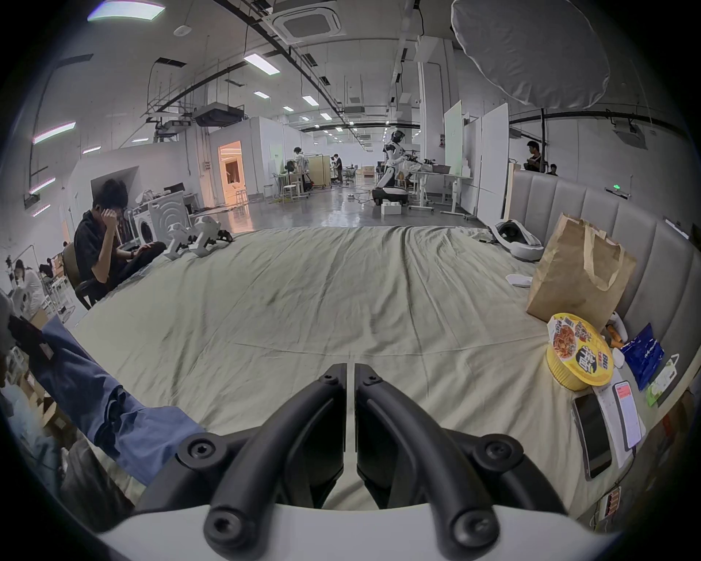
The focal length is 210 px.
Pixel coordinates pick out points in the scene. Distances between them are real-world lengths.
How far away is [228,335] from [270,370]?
0.141m

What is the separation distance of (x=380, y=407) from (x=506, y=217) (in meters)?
1.239

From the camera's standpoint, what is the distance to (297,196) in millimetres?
5320

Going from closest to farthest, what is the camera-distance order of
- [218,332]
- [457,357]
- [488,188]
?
[457,357] < [218,332] < [488,188]

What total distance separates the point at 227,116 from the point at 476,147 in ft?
22.682

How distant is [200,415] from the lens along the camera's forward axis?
216mm

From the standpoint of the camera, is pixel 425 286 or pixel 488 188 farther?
pixel 488 188

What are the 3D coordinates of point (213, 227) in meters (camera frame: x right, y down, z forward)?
(-0.668, -0.262, 0.851)

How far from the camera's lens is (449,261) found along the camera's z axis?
622 mm

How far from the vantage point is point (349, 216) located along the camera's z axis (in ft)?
11.449

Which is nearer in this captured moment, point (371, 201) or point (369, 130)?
point (371, 201)

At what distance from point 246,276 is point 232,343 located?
0.288m

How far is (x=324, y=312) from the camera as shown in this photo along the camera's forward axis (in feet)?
1.425

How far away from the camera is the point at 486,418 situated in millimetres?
210

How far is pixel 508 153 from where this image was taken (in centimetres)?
166.3

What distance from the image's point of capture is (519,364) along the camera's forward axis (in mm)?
274

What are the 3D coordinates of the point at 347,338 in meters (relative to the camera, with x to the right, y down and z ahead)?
(-0.006, 0.104, 0.369)

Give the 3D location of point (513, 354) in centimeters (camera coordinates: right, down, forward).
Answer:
(30.5, 13.8, 29.4)

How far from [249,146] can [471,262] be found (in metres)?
7.516

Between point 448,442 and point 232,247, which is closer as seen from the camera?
point 448,442

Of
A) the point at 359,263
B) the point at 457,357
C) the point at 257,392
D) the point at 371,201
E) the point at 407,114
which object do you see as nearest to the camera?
the point at 257,392

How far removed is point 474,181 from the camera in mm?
2897

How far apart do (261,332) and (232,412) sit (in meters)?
0.176
